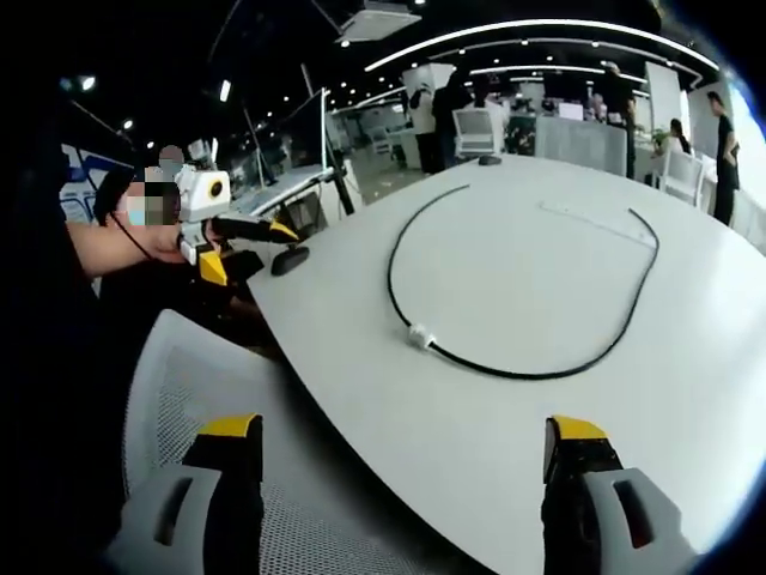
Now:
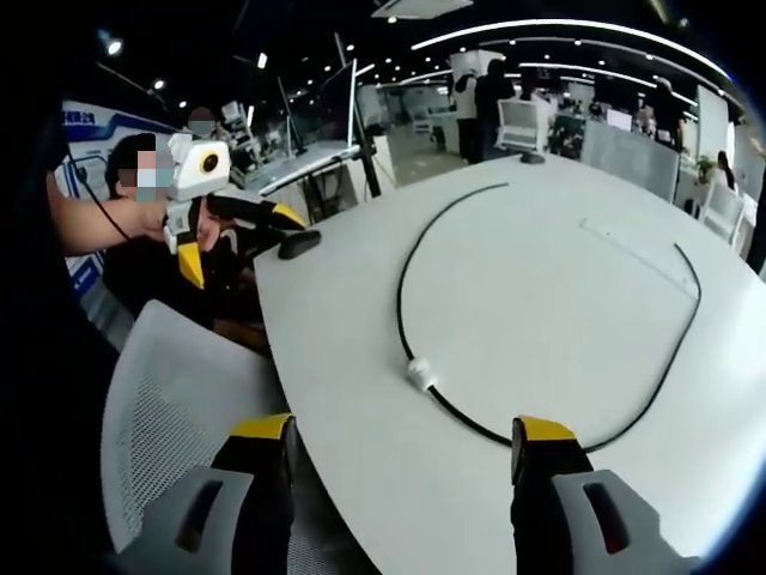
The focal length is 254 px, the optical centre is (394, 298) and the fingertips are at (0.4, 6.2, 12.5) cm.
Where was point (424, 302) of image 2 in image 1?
[412, 284]
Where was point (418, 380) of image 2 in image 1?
[419, 341]
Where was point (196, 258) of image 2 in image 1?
[218, 262]
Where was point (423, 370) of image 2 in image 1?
[421, 332]
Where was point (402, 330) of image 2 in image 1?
[397, 307]
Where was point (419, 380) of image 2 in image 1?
[420, 340]
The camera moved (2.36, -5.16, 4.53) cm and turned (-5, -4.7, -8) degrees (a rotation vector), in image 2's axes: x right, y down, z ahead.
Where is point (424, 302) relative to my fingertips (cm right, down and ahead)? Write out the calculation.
Match in image 1: (412, 284)
Lens distortion: small
With the camera's turn undone = (412, 284) rotated by (5, 4.7, 8) degrees = (437, 266)
Parallax in y = 266 - 302 = -36 px
Pixels from centre = 266 - 298 = -32 px
Depth = (focal length * move down - pixels from centre * move ahead) / parallax = (254 * (-5.16) - (-32) * 4.53) / (-36) = (-1310.64 - (-144.96)) / (-36) = -1165.68 / (-36) = 32.4 cm
Right of the camera = (x - centre x) * depth / focal length = (424 - 394) * 32.4 / 254 = 3.8 cm
Down from the camera = (y - centre y) * depth / focal length = (302 - 298) * 32.4 / 254 = 0.5 cm
From the fingertips = (right, down, depth) - fingertips = (3.8, 0.5, 32.4) - (0.4, 6.2, 12.5) = (3.4, -5.7, 19.9) cm
If I closed now, would that point be between the fingertips? no
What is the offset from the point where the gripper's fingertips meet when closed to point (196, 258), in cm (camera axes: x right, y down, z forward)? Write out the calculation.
Match in image 1: (218, 262)
Lens distortion: too large to triangulate
Depth by eye ≈ 18.8 cm
Right of the camera ≈ -19.1 cm
Down from the camera ≈ -3.9 cm
From the fingertips = (right, down, depth) - fingertips = (-19.1, -3.9, 18.8) - (0.4, 6.2, 12.5) = (-19.5, -10.1, 6.3) cm
If I closed now, would that point be between the fingertips? no
